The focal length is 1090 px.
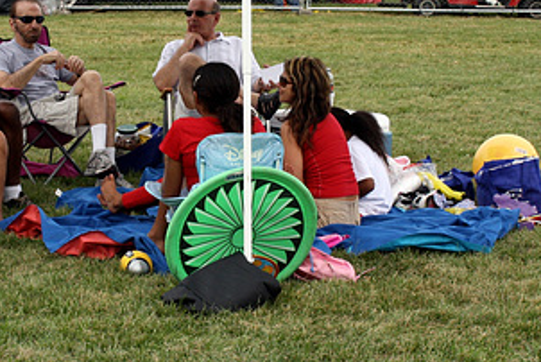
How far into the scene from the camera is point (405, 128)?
8314 millimetres

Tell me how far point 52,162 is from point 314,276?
2818 millimetres

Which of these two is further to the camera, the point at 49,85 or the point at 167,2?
the point at 167,2

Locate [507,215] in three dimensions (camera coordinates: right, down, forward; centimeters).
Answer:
(118, 17, 558)

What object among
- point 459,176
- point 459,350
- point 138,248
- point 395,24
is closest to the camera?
point 459,350

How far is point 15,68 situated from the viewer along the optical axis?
21.1ft

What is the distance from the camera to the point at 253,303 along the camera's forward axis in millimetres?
4254

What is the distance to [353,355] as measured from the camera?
3.83 meters

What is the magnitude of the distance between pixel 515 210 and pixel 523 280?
959 mm

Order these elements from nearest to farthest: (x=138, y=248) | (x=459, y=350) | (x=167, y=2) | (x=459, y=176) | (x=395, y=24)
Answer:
(x=459, y=350) < (x=138, y=248) < (x=459, y=176) < (x=395, y=24) < (x=167, y=2)

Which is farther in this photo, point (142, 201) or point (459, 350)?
point (142, 201)

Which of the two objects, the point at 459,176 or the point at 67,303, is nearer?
the point at 67,303

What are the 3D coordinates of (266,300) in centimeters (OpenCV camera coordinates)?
(-2, 46, 431)

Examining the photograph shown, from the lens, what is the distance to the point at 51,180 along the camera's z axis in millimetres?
6504

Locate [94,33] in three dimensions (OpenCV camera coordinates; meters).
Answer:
(-2.42, -2.03, 14.87)

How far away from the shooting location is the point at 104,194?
5.61 metres

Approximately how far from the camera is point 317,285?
179 inches

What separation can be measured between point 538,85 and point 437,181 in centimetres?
511

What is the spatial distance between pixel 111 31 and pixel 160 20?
5.98ft

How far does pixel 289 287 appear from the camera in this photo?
14.8 feet

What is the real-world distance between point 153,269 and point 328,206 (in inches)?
38.0

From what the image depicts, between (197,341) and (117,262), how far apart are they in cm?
106

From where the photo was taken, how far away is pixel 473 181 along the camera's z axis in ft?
20.9
